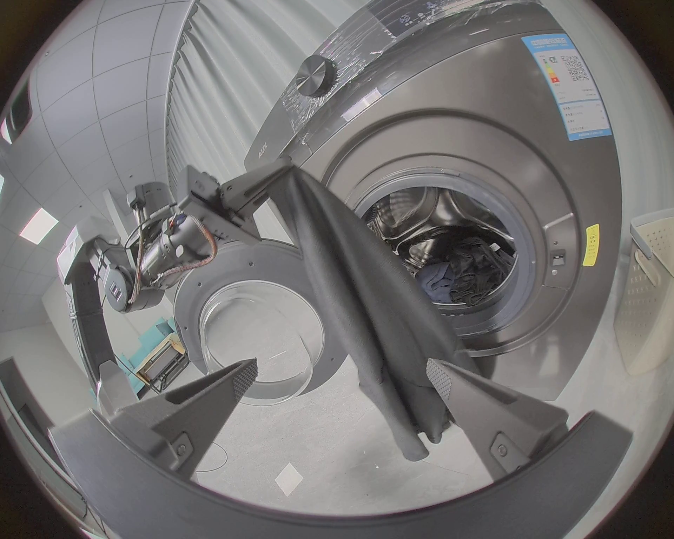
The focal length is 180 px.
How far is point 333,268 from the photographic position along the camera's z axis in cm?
15.6

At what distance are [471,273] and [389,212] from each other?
31.6 cm

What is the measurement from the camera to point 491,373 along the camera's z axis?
29.8cm

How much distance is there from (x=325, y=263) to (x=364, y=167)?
0.17 metres

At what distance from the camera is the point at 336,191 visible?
0.960ft

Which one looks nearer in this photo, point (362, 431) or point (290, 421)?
point (362, 431)

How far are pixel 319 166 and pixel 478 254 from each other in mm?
417

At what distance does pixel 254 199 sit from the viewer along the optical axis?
16.3cm

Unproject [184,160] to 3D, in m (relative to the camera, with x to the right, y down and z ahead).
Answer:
(-2.021, -1.428, 1.720)

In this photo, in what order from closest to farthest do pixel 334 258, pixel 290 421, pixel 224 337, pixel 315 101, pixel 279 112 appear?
pixel 334 258 → pixel 315 101 → pixel 279 112 → pixel 224 337 → pixel 290 421

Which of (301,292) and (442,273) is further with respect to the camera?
(442,273)

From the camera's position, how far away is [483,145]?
0.14m

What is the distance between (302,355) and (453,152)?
0.49 m

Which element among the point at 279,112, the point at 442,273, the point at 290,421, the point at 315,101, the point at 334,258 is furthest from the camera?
the point at 290,421

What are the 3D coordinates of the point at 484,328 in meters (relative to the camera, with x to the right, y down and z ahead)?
(0.260, 0.105, 0.260)

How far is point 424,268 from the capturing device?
0.51 m

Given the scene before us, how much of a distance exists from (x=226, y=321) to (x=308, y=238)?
0.34m

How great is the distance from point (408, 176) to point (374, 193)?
0.06 meters

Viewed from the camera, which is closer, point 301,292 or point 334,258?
point 334,258

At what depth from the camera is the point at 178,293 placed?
0.32 m

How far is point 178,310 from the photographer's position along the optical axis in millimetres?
329

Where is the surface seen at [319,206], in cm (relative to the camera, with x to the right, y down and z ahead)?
(-1.7, -5.7, 15.9)

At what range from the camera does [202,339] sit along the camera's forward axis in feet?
1.16
